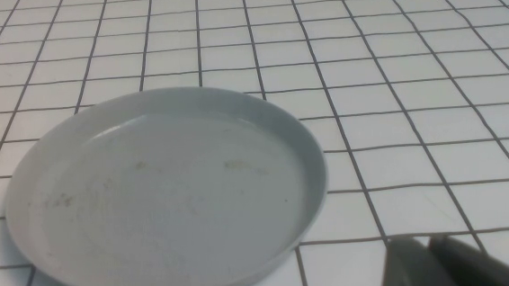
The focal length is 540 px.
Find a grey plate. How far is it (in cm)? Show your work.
Position in the image: (167, 193)
Edge pixels: (5, 197), (325, 197)
Size in pixels = 325 - 5 = 320 px
Actual size ~ 18.5 cm
Distance from the camera = focal length * actual size / size in pixels = 540 * 18.5 / 320 = 31.2 cm
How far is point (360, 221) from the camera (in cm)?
31.0
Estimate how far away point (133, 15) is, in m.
0.547
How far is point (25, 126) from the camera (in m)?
0.404
